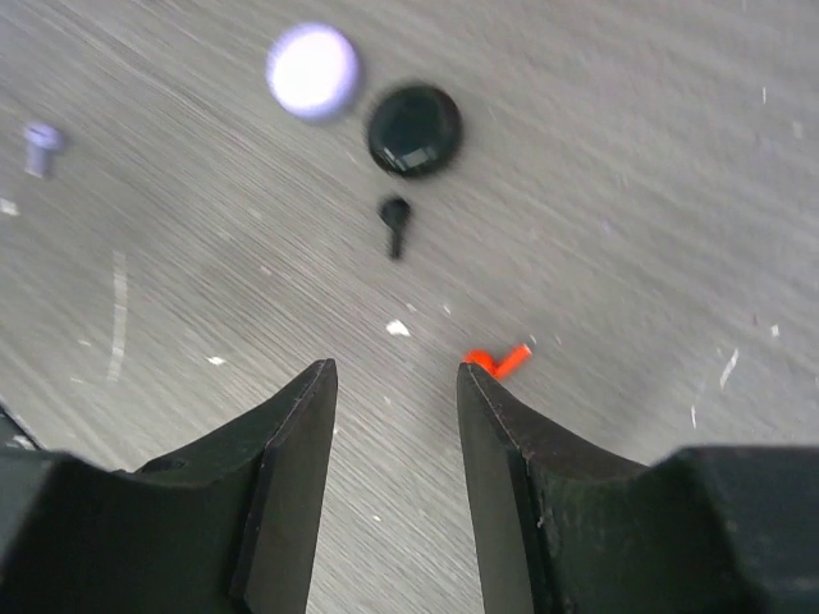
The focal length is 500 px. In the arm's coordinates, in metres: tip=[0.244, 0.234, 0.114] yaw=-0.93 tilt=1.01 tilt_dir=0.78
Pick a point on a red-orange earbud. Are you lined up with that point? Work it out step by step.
Red-orange earbud: pixel (512, 358)
Going straight down, the gripper lands at: (446, 373)
Gap right in the image ≈ 0.033 m
Gap up in the image ≈ 0.007 m
Image right, in the arm's axes = (cos(yaw), sin(yaw)) = (cos(-0.93), sin(-0.93)) = (0.598, -0.802)
Image up, in the arm's axes = (-sin(yaw), cos(yaw)) = (0.802, 0.598)
Move = gap right · image right + gap up · image up = 0.033 · (0.598, -0.802) + 0.007 · (0.802, 0.598) = (0.025, -0.022) m
Target = tip + move = (0.244, 0.234) + (0.025, -0.022) = (0.269, 0.212) m
Distance to move = √(0.025² + (-0.022)²) = 0.033 m
Lined up (within 0.02 m)? 0.033 ≥ 0.02, so no
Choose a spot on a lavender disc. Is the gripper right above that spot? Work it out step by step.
Lavender disc: pixel (312, 69)
Going straight down, the gripper lands at: (446, 373)
Gap right in the image ≈ -0.064 m
Gap up in the image ≈ 0.157 m
Image right, in the arm's axes = (cos(yaw), sin(yaw)) = (cos(-0.93), sin(-0.93)) = (0.598, -0.802)
Image up, in the arm's axes = (-sin(yaw), cos(yaw)) = (0.802, 0.598)
Move = gap right · image right + gap up · image up = -0.064 · (0.598, -0.802) + 0.157 · (0.802, 0.598) = (0.088, 0.145) m
Target = tip + move = (0.244, 0.234) + (0.088, 0.145) = (0.332, 0.379) m
Distance to move = √(0.088² + 0.145²) = 0.170 m
Lined up (within 0.02 m)? 0.170 ≥ 0.02, so no
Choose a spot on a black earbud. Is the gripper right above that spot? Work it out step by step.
Black earbud: pixel (396, 220)
Going straight down, the gripper lands at: (446, 373)
Gap right in the image ≈ -0.022 m
Gap up in the image ≈ 0.076 m
Image right, in the arm's axes = (cos(yaw), sin(yaw)) = (cos(-0.93), sin(-0.93)) = (0.598, -0.802)
Image up, in the arm's axes = (-sin(yaw), cos(yaw)) = (0.802, 0.598)
Move = gap right · image right + gap up · image up = -0.022 · (0.598, -0.802) + 0.076 · (0.802, 0.598) = (0.048, 0.063) m
Target = tip + move = (0.244, 0.234) + (0.048, 0.063) = (0.292, 0.297) m
Distance to move = √(0.048² + 0.063²) = 0.079 m
Lined up (within 0.02 m)? 0.079 ≥ 0.02, so no
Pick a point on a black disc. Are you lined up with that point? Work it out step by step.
Black disc: pixel (413, 129)
Going straight down, the gripper lands at: (446, 373)
Gap right in the image ≈ -0.010 m
Gap up in the image ≈ 0.119 m
Image right, in the arm's axes = (cos(yaw), sin(yaw)) = (cos(-0.93), sin(-0.93)) = (0.598, -0.802)
Image up, in the arm's axes = (-sin(yaw), cos(yaw)) = (0.802, 0.598)
Move = gap right · image right + gap up · image up = -0.010 · (0.598, -0.802) + 0.119 · (0.802, 0.598) = (0.089, 0.079) m
Target = tip + move = (0.244, 0.234) + (0.089, 0.079) = (0.333, 0.313) m
Distance to move = √(0.089² + 0.079²) = 0.119 m
Lined up (within 0.02 m)? 0.119 ≥ 0.02, so no
